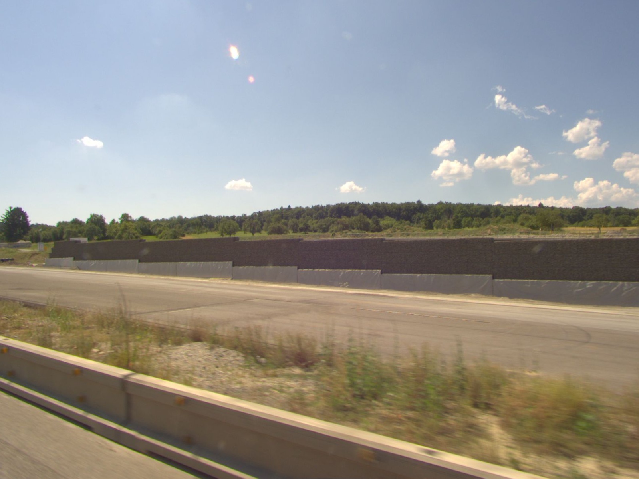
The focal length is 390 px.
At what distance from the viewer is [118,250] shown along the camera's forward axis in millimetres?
63308

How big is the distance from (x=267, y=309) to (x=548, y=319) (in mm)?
15401

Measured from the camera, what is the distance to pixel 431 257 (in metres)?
35.0

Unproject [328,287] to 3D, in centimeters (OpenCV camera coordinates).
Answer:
(79, 439, 3666)

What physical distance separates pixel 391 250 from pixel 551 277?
1333 centimetres

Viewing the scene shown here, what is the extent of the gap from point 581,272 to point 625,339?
47.9ft

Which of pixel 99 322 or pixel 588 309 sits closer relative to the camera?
pixel 99 322

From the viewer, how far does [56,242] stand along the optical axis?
7534 centimetres

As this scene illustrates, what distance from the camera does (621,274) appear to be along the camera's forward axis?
2752 cm

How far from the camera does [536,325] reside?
18657 millimetres

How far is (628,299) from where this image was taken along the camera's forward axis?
27.0 m

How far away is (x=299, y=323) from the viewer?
18.1m

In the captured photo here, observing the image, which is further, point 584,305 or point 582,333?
point 584,305

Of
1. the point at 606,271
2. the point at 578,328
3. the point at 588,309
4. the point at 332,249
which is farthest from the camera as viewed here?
the point at 332,249

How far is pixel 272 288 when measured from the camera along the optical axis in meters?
36.0

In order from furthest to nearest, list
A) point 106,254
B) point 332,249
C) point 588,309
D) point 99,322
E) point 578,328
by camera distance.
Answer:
point 106,254, point 332,249, point 588,309, point 578,328, point 99,322

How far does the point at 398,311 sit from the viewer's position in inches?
890

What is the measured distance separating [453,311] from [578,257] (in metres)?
13.0

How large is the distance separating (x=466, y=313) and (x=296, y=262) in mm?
23865

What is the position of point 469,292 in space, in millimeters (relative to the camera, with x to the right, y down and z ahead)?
(12612, 4285, 32904)

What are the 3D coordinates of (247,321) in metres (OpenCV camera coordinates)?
(-3.40, 3.70, 18.48)

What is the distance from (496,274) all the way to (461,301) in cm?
597

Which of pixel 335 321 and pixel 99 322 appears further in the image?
pixel 335 321
